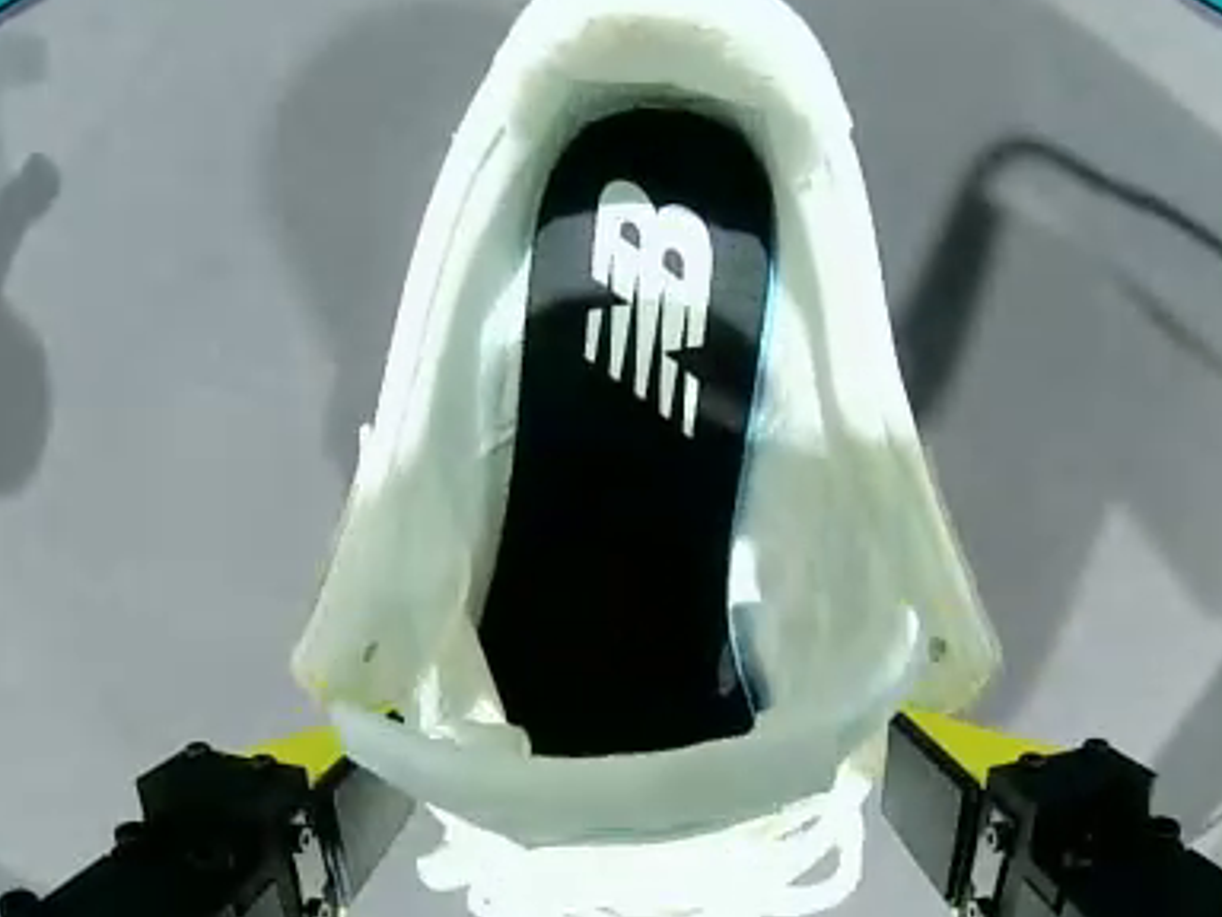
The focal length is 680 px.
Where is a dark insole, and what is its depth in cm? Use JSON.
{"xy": [628, 447], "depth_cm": 15.9}
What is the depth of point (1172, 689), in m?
0.23
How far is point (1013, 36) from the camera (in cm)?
18.6
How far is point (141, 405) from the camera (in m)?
0.19
